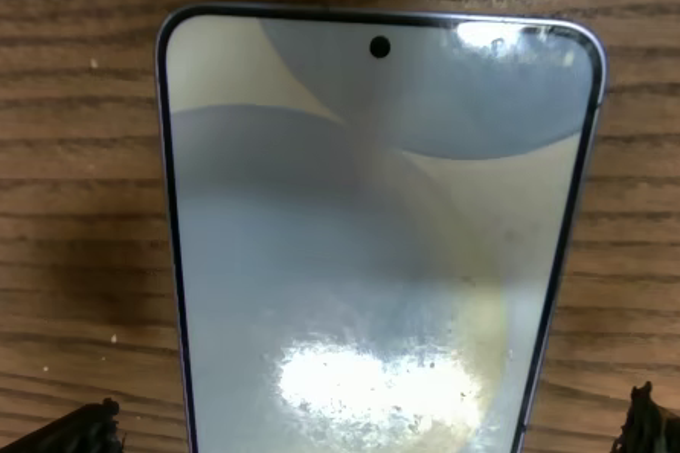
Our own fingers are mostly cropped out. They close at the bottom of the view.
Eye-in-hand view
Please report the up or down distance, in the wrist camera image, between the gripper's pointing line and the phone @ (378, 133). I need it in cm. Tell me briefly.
Estimate: 5.2 cm up.
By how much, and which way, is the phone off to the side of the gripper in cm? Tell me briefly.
Looks like 0.5 cm to the right.
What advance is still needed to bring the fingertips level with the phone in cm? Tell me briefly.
2.5 cm more.
